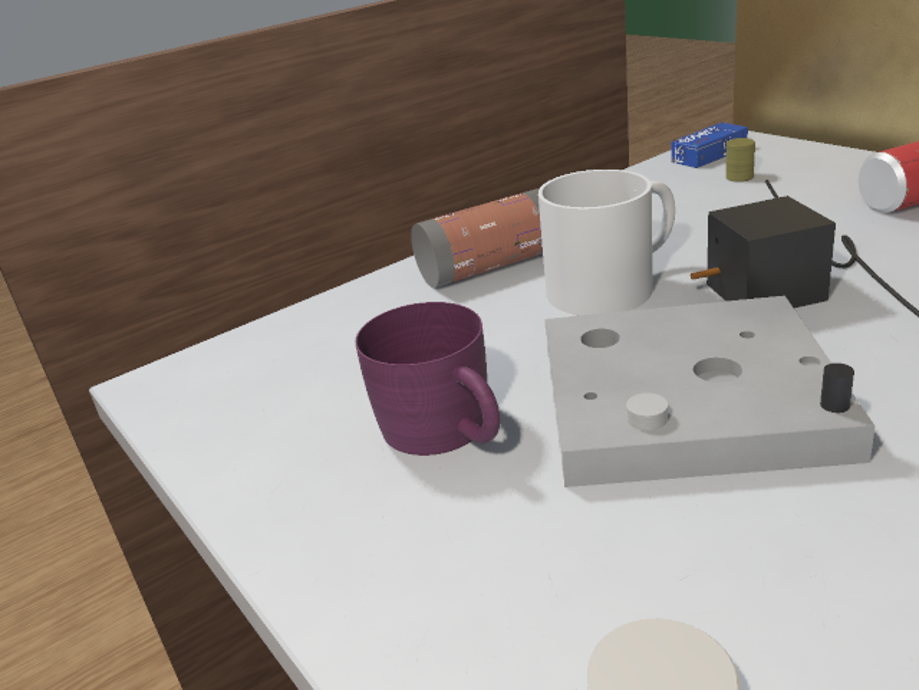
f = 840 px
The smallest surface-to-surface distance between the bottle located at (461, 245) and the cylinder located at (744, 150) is 17.7 centimeters.
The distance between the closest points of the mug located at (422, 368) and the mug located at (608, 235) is 12.6 centimeters.
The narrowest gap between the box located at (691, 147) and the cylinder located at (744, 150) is 4.0 centimeters.
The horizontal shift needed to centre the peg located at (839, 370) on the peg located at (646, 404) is 10.3 centimeters.
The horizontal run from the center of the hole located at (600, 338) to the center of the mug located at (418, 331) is 12.3 centimeters.
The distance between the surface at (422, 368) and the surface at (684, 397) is 15.4 centimeters.
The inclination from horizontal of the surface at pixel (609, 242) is 90°.
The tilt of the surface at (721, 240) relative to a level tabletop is 90°.
